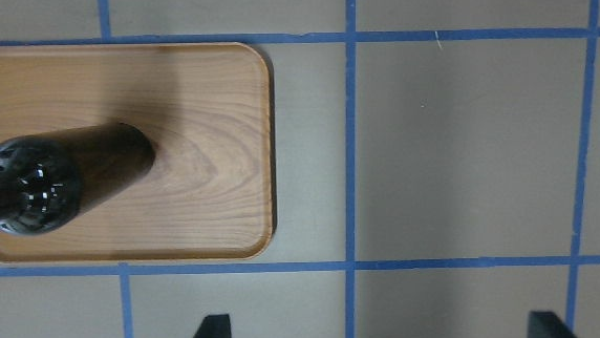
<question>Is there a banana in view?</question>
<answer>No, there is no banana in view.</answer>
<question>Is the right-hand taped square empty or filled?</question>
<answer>Empty</answer>
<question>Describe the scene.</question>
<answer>A pale grey surface is divided into a grid by strips of blue tape. On the left is a wooden board or tray with rounded corners, with a dark, shiny bottle above it, partly cut off by the edge of the photo. Two dark gripper tips show along the bottom edge.</answer>
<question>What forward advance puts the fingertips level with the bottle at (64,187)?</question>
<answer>18.5 cm</answer>
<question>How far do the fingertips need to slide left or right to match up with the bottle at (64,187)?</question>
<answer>20.8 cm left</answer>
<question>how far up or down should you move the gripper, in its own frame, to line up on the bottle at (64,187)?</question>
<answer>1.1 cm up</answer>
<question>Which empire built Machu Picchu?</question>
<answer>The Inca Empire</answer>
